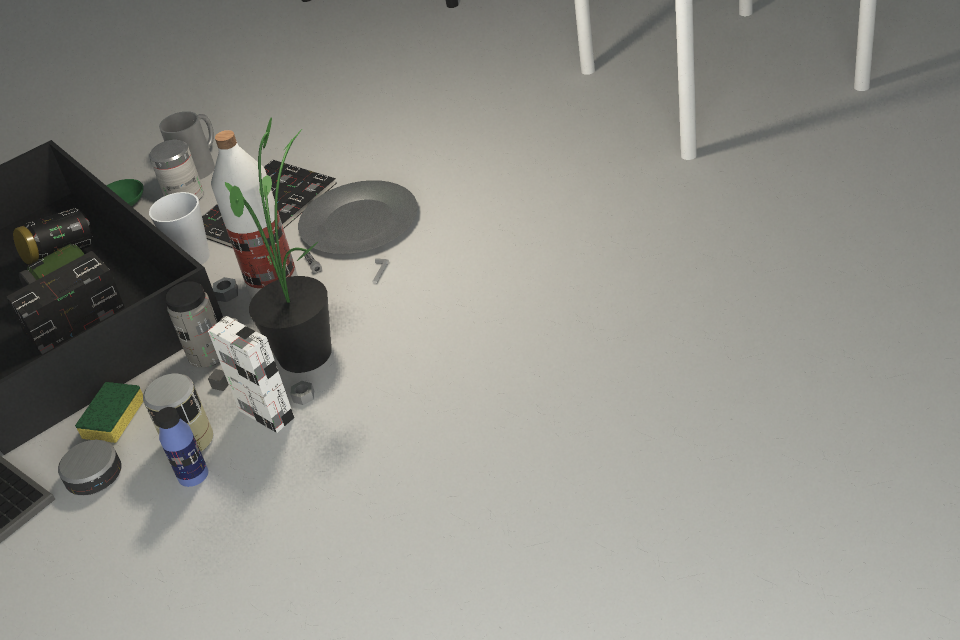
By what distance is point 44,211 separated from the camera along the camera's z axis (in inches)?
91.71

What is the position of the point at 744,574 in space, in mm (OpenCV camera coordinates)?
(327, 315, 1481)

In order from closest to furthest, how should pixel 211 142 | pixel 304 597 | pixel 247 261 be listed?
pixel 304 597
pixel 247 261
pixel 211 142

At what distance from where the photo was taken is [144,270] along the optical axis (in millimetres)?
2136

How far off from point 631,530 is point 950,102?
1.129m

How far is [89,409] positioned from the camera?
1835 millimetres

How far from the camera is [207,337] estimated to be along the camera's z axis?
187.7 cm

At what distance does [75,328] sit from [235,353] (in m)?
0.455

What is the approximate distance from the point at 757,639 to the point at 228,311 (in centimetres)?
104.2

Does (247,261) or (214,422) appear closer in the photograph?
(214,422)

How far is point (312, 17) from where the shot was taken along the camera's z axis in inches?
110.50

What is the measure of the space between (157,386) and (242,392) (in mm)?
123

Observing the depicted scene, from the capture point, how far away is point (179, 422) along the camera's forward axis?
166.9 centimetres

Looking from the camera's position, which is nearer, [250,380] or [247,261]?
[250,380]

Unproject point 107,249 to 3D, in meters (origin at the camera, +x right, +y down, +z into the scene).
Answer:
(-0.685, -0.130, 2.201)

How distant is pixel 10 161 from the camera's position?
225.9 centimetres

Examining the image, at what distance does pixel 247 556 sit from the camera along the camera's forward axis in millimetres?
1613
